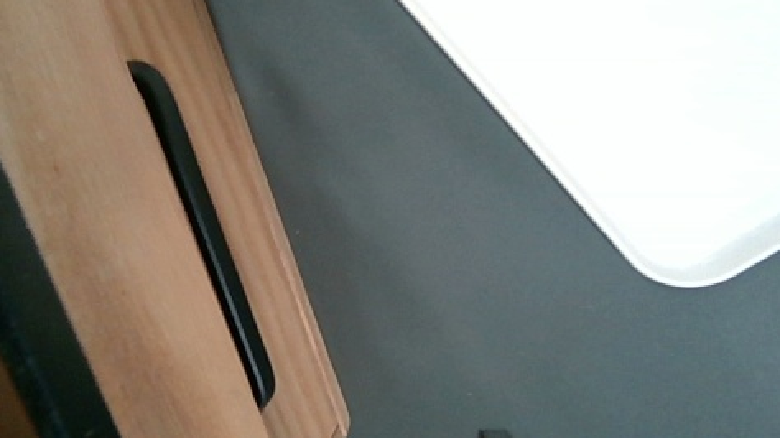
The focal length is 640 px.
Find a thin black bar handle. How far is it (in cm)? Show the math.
Pixel: (168, 121)
Edges: (143, 62), (271, 396)
Span in the image = sqrt((271 - 143)**2 + (396 - 62)**2) = 358 px
Actual span ~ 15.6 cm
Distance from the camera = focal length * actual span / span in the image = 640 * 15.6 / 358 = 27.9 cm
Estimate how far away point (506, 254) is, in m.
0.37
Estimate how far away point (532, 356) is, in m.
0.38
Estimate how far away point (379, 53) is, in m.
0.35
